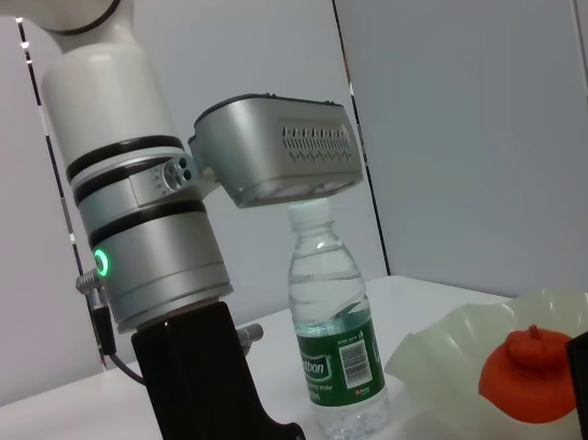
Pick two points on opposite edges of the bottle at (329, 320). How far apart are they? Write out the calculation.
Actual size ≈ 5.7 cm
Edge pixels: (295, 328), (369, 312)
Apparent size = √((369 − 295)² + (328 − 312)²) = 76 px
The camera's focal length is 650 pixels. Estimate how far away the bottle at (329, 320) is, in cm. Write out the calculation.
Distance = focal length × actual size / apparent size = 650 × 5.7 / 76 = 48.8 cm
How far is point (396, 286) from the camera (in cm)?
89.6
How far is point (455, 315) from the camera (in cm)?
54.9
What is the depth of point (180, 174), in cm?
31.1
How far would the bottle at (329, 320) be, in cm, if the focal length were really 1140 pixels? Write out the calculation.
Distance = focal length × actual size / apparent size = 1140 × 5.7 / 76 = 85.5 cm
